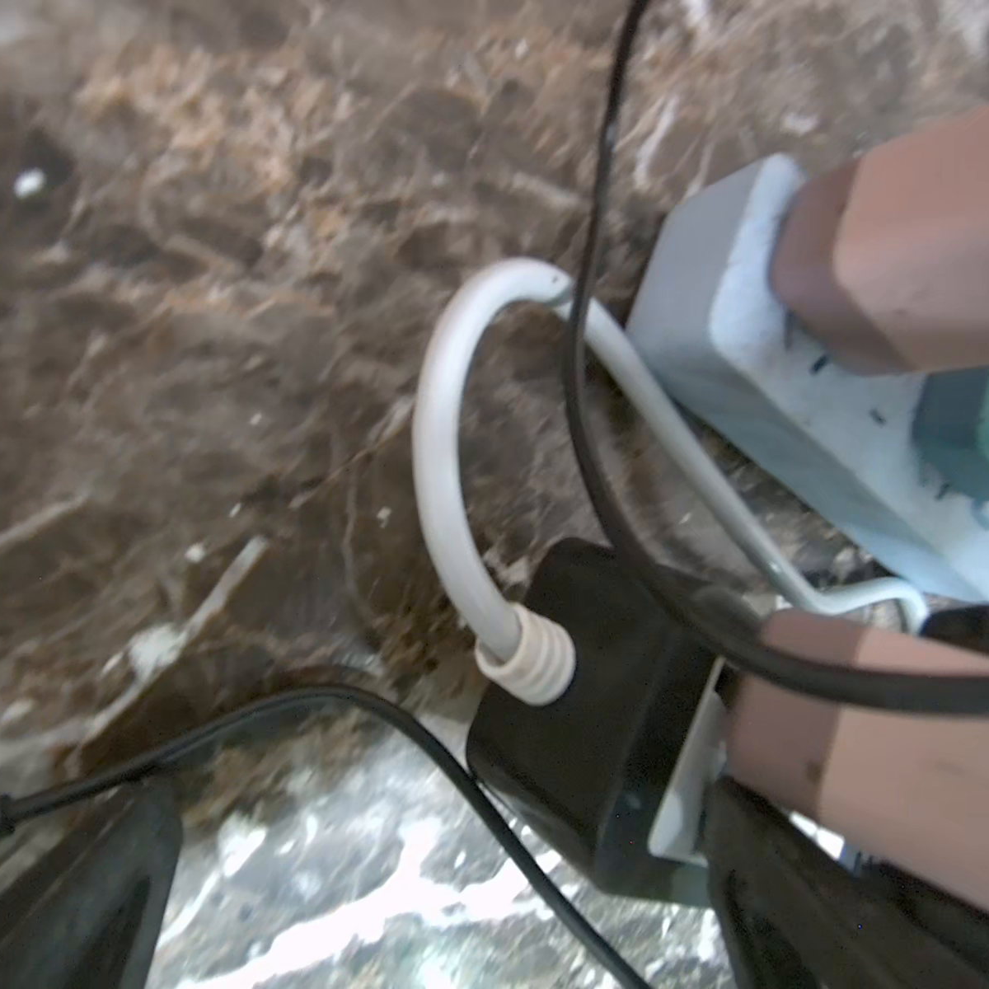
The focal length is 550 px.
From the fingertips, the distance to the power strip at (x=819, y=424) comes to 11.6 centimetres.
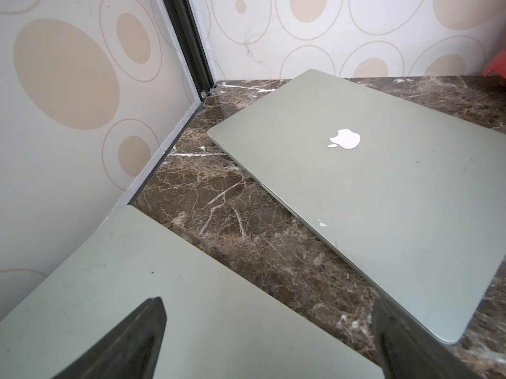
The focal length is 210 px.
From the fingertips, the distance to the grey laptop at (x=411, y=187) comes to 17.0 centimetres.
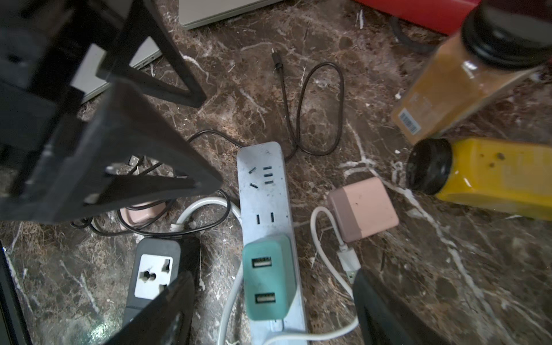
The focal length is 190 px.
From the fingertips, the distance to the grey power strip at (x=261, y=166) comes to 10.1 centimetres.
